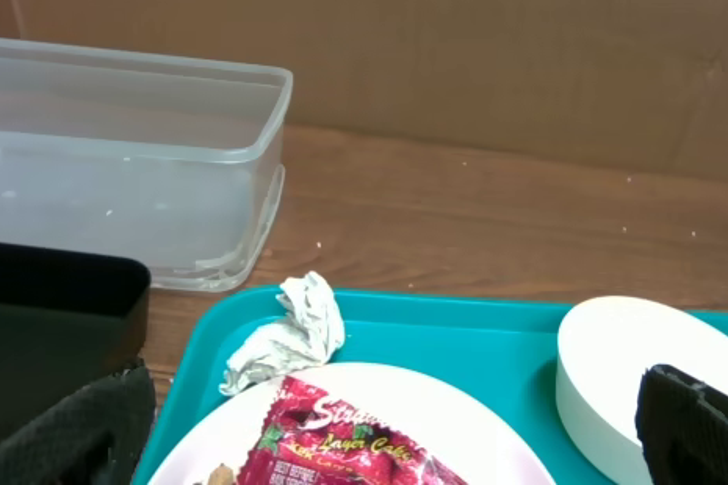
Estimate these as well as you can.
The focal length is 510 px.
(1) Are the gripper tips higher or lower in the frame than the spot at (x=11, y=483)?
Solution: higher
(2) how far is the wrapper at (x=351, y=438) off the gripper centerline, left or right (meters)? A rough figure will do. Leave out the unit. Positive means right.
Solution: -0.02
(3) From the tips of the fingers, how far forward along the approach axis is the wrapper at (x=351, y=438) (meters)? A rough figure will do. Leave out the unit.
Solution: 0.07
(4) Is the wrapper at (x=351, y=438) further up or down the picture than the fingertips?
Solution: down
